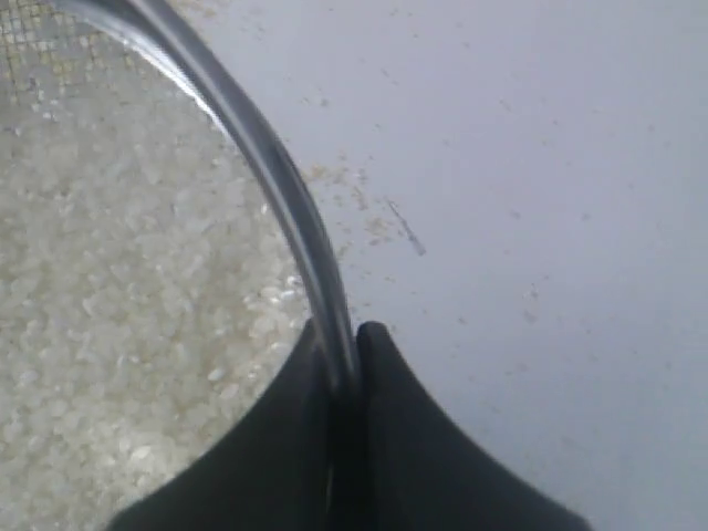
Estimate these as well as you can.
how far away is the point at <491, 227> from the camera in this shot
[a] 47.5 cm [b] 30.0 cm
[b]
What's the length of the vector from the point at <579, 237> to the point at <354, 187>?
[a] 8.3 cm [b] 5.4 cm [c] 19.7 cm [d] 12.8 cm
[d]
Would you say the point at <579, 237> lies more than 20 cm from where the camera is?
[a] No [b] Yes
[b]
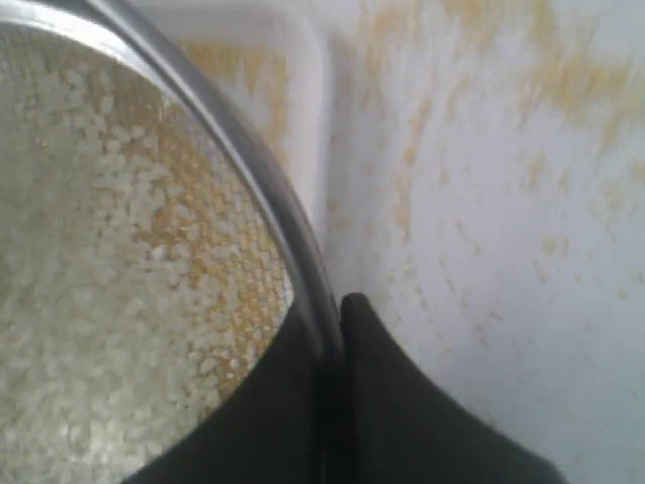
how far away is the point at <630, 72> from the camera in this shot
[a] 40.8 cm [b] 19.8 cm
[b]
What's the length of the vector from the point at <374, 140> to the point at <114, 341>?
[a] 12.5 cm [b] 5.9 cm [c] 1.3 cm [d] 2.8 cm
[a]
Would you say the point at <114, 341> lies more than 25 cm from where the camera is?
[a] Yes [b] No
[b]
